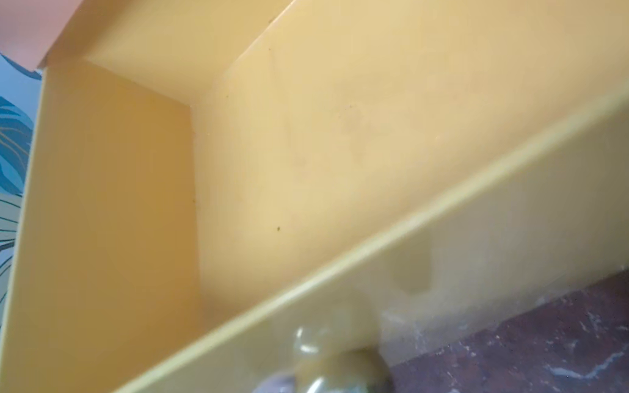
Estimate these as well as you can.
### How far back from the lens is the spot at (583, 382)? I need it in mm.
167 millimeters from the camera.

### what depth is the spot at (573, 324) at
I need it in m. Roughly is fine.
I'd say 0.17 meters.

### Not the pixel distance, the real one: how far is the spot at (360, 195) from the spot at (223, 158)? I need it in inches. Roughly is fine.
4 inches

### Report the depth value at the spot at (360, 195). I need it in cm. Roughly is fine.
15 centimeters or so.

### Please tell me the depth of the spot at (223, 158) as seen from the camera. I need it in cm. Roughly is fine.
Roughly 21 centimeters from the viewpoint.

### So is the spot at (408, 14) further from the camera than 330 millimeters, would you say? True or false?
false

